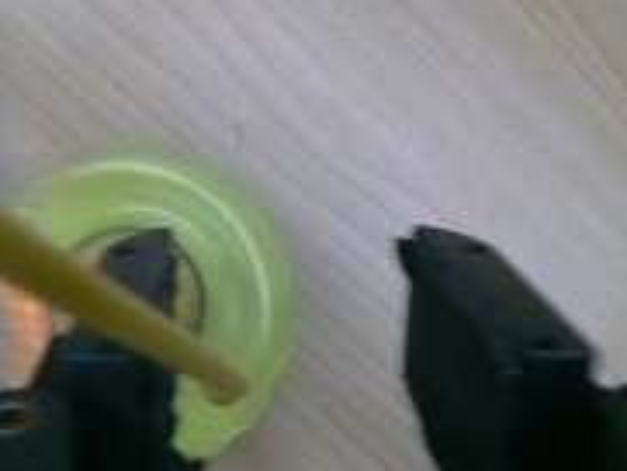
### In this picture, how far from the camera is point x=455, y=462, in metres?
0.088 m, roughly.

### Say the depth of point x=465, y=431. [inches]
Approximately 3.3 in.

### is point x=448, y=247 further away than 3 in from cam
Yep.

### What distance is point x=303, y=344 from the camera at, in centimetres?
About 24.6 cm from the camera.

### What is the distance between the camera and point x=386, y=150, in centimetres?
Its depth is about 26.4 cm.

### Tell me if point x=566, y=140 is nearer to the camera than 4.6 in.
Nope.

